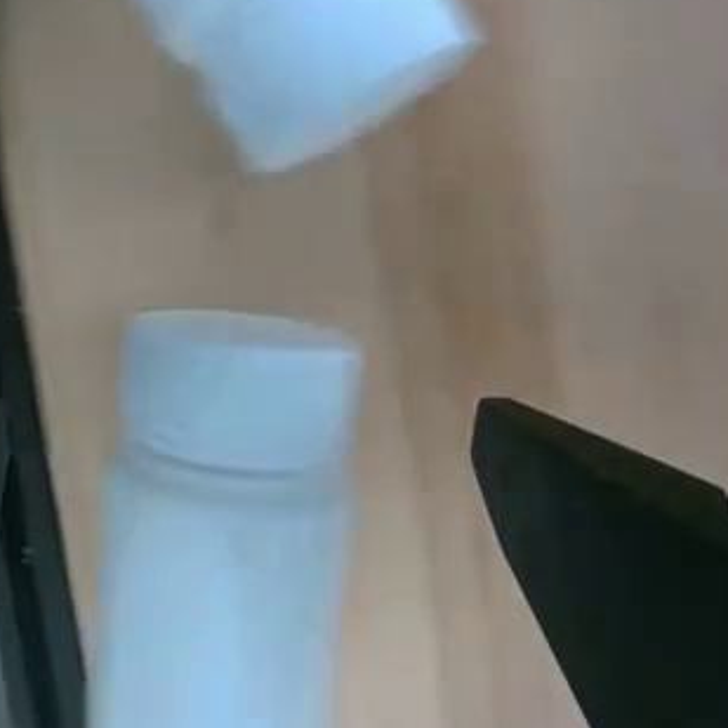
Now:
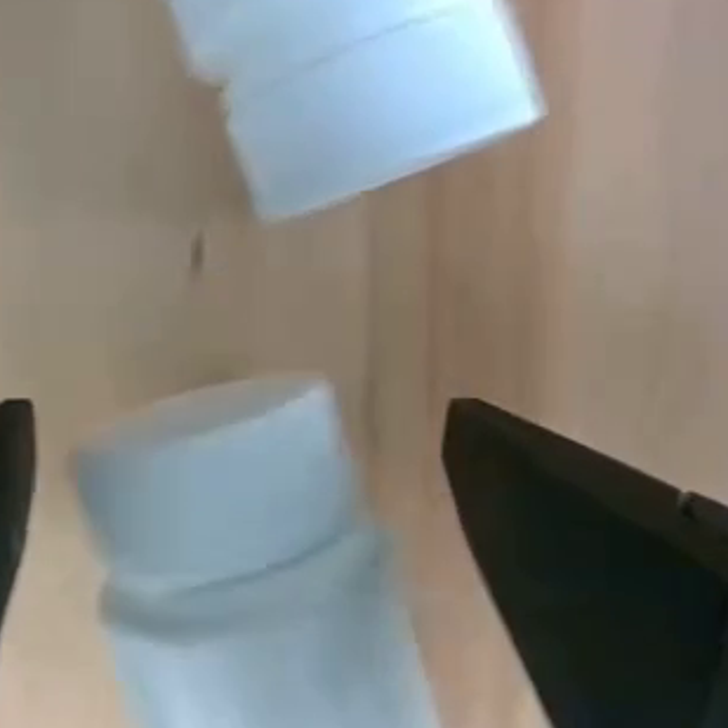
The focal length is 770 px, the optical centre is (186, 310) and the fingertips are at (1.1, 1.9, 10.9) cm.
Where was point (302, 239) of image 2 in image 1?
[301, 195]
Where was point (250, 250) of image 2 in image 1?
[258, 207]
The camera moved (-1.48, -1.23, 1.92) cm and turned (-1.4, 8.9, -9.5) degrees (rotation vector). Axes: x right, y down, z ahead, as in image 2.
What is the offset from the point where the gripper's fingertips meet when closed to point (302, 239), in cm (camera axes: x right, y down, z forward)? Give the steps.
Match in image 1: (301, 195)
Lens distortion: small
Without the rotation = (301, 195) rotated by (1.4, -8.9, 9.5) degrees = (200, 188)
Parallax in x = 200 − 302 = -102 px
Pixels from centre = 200 − 186 = 14 px
Depth = (focal length × move right − pixels from centre × move ahead) / parallax = (770 × (-1.48) − 14 × 1.92) / (-102) = (-1139.6 − 26.88) / (-102) = -1166.48 / (-102) = 11.4 cm
Right of the camera = (x − centre x) × depth / focal length = (302 − 186) × 11.4 / 770 = 1.7 cm
Down from the camera = (y − centre y) × depth / focal length = (239 − 310) × 11.4 / 770 = -1.1 cm
Offset = (right, down, depth) − fingertips = (1.7, -1.1, 11.4) − (1.1, 1.9, 10.9) = (0.6, -3.0, 0.5) cm
Would the fingertips close on that exact spot? no
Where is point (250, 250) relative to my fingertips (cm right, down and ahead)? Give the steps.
Match in image 1: (258, 207)
Lens distortion: small
Without the rotation = (258, 207) rotated by (1.4, -8.9, 9.5) degrees = (156, 192)
Parallax in x = 156 − 250 = -94 px
Pixels from centre = 156 − 186 = -30 px
Depth = (focal length × move right − pixels from centre × move ahead) / parallax = (770 × (-1.48) − (-30) × 1.92) / (-94) = (-1139.6 − (-57.6)) / (-94) = -1082 / (-94) = 11.5 cm
Right of the camera = (x − centre x) × depth / focal length = (250 − 186) × 11.5 / 770 = 1.0 cm
Down from the camera = (y − centre y) × depth / focal length = (250 − 310) × 11.5 / 770 = -0.9 cm
Offset = (right, down, depth) − fingertips = (1.0, -0.9, 11.5) − (1.1, 1.9, 10.9) = (-0.1, -2.8, 0.6) cm
Would the fingertips close on that exact spot? no
